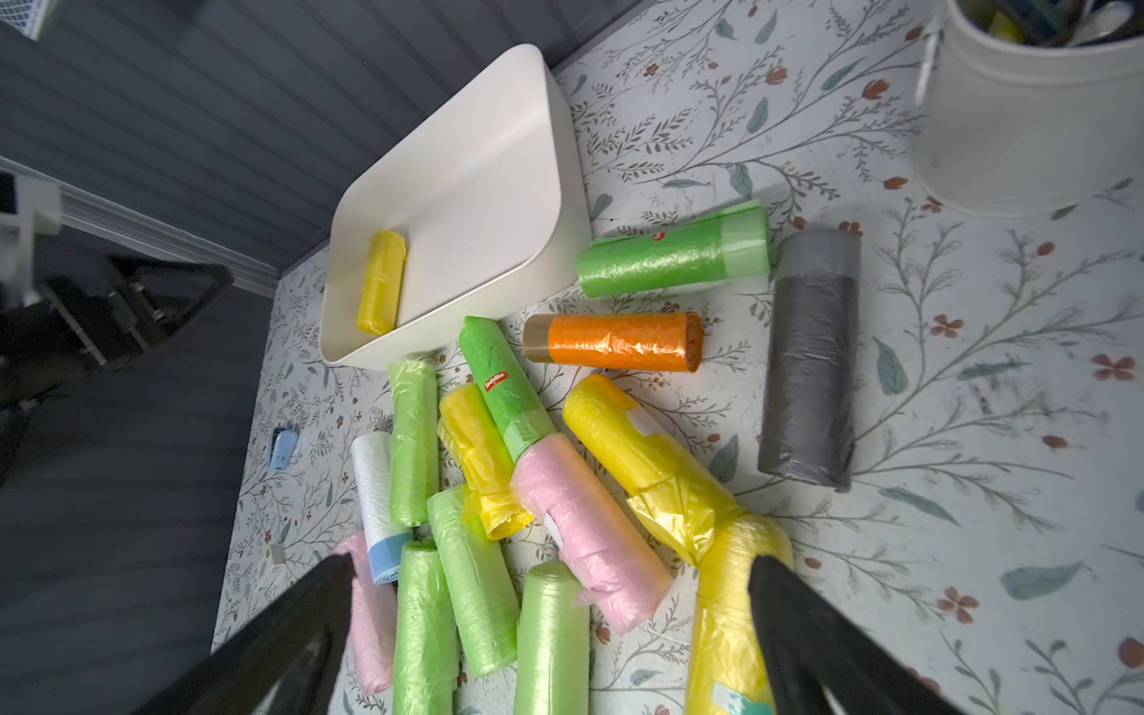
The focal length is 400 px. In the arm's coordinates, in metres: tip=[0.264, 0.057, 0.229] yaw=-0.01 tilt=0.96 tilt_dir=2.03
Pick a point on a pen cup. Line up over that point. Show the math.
Pen cup: at (1022, 123)
Spot straight below the gripper: (720, 541)
Error right in the picture: about 0.162 m
Error up in the picture: about 0.172 m
Picture right, in the arm's axes = (cos(yaw), sin(yaw)) = (cos(-0.01), sin(-0.01)) = (1.000, -0.010)
Picture up, in the arm's axes = (-sin(yaw), cos(yaw)) = (0.010, 1.000)
Move = error right * picture right + error up * picture up = 0.162 * (1.000, -0.010) + 0.172 * (0.010, 1.000) = (0.164, 0.170) m
New position = tip + move = (0.264, 0.057) + (0.164, 0.170) = (0.428, 0.227) m
Length of the move = sqrt(0.164^2 + 0.170^2) = 0.236 m
Already lined up (within 0.02 m)? 0.236 >= 0.02, so no
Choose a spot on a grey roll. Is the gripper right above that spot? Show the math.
Grey roll: at (810, 358)
Spot straight below the gripper: (720, 541)
Error right in the picture: about 0.063 m
Error up in the picture: about 0.096 m
Picture right, in the arm's axes = (cos(yaw), sin(yaw)) = (cos(-0.01), sin(-0.01)) = (1.000, -0.010)
Picture up, in the arm's axes = (-sin(yaw), cos(yaw)) = (0.010, 1.000)
Move = error right * picture right + error up * picture up = 0.063 * (1.000, -0.010) + 0.096 * (0.010, 1.000) = (0.064, 0.095) m
New position = tip + move = (0.264, 0.057) + (0.064, 0.095) = (0.328, 0.152) m
Length of the move = sqrt(0.064^2 + 0.095^2) = 0.115 m
Lined up (within 0.02 m)? 0.115 >= 0.02, so no
